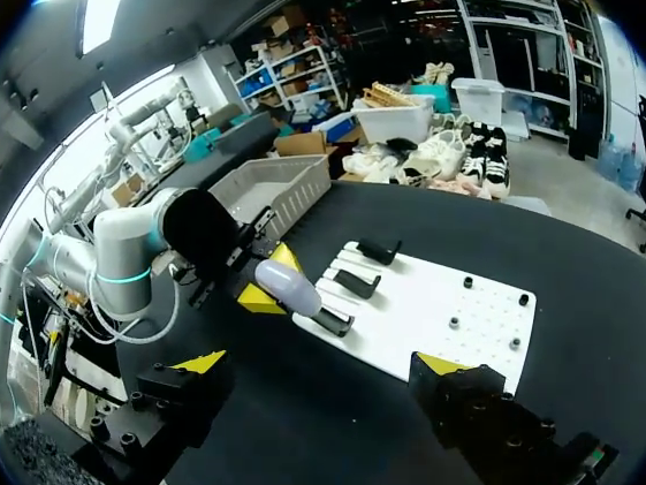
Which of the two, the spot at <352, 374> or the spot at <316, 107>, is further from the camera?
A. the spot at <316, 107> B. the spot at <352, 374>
A.
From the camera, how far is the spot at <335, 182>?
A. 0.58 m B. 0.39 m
A.
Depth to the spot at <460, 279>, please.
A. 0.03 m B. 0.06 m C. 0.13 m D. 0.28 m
D.
